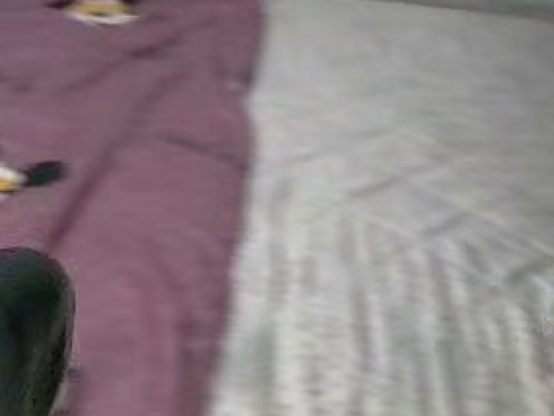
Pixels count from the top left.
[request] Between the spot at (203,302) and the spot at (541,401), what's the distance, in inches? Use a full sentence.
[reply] The vector from the spot at (203,302) to the spot at (541,401) has a length of 10.5 inches.
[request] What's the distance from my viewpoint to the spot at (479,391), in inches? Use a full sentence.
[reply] The spot at (479,391) appears at a camera distance of 23.3 inches.
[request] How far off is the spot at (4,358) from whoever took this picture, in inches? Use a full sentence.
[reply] Along the camera's viewing axis, the spot at (4,358) is 3.0 inches out.
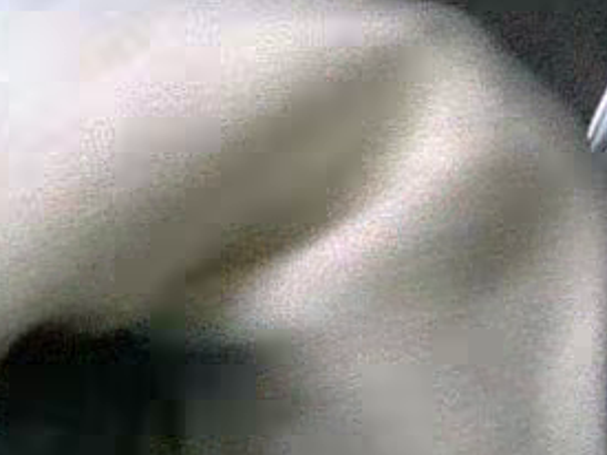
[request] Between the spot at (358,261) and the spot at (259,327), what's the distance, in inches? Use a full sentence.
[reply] The vector from the spot at (358,261) to the spot at (259,327) has a length of 0.4 inches.
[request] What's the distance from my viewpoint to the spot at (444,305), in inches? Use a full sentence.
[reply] The spot at (444,305) appears at a camera distance of 3.2 inches.
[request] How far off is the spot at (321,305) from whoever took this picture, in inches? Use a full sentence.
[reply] Along the camera's viewing axis, the spot at (321,305) is 3.0 inches out.
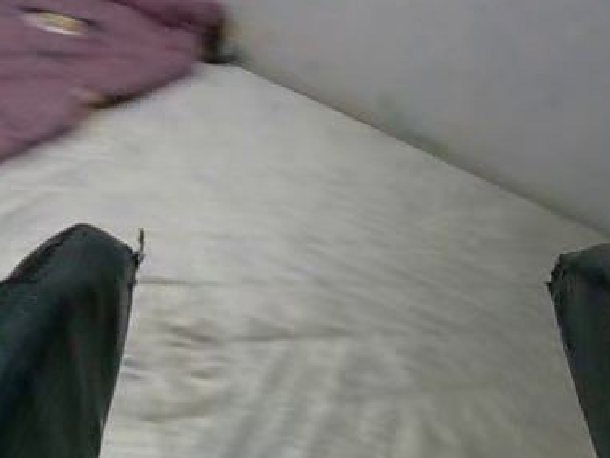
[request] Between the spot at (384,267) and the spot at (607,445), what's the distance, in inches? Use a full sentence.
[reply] The vector from the spot at (384,267) to the spot at (607,445) has a length of 33.8 inches.
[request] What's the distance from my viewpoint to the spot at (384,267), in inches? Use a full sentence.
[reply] The spot at (384,267) appears at a camera distance of 37.1 inches.
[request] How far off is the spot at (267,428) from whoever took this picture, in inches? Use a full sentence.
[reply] Along the camera's viewing axis, the spot at (267,428) is 24.2 inches out.
